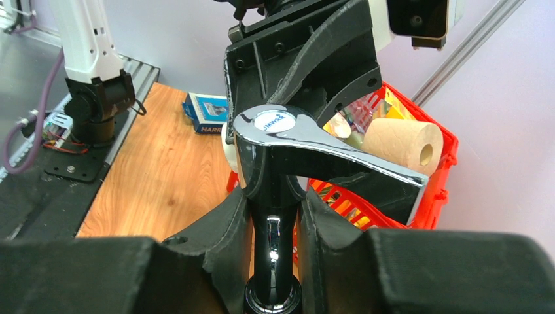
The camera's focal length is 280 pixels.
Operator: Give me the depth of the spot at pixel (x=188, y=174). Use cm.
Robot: 55.9 cm from the camera.
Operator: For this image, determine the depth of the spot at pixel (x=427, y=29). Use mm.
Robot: Depth: 190 mm.
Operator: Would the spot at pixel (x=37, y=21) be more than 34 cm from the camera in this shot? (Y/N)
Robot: Y.
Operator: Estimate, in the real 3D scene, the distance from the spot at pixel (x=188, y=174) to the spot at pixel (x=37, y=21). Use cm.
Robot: They're about 52.5 cm apart.
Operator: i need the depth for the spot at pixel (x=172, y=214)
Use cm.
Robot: I'd say 48.4 cm.
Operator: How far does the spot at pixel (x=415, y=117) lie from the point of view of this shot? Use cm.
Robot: 67.7 cm from the camera.
